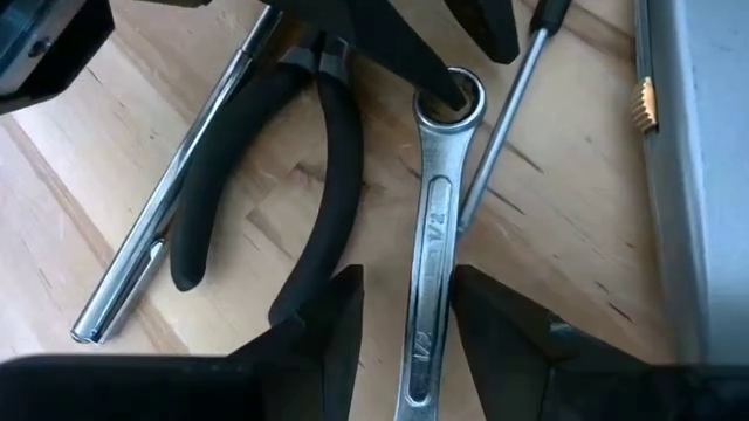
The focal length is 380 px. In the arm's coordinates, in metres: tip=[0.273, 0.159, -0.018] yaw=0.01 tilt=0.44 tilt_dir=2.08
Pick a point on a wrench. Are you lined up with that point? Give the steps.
Wrench: pixel (434, 252)
Spot straight below the gripper: (413, 276)
Gap right in the picture ≈ 0.006 m
Gap up in the picture ≈ 0.008 m
Picture right, in the arm's axes = (cos(yaw), sin(yaw)) = (cos(0.01), sin(0.01)) = (1.000, 0.010)
Picture up, in the arm's axes = (-sin(yaw), cos(yaw)) = (-0.010, 1.000)
Move = gap right × picture right + gap up × picture up = 0.006 × (1.000, 0.010) + 0.008 × (-0.010, 1.000) = (0.006, 0.008) m
Goal = tip + move = (0.273, 0.159) + (0.006, 0.008) = (0.279, 0.167) m
Distance to move = √(0.006² + 0.008²) = 0.010 m
Lined up (within 0.02 m)? 0.010 < 0.02, so yes
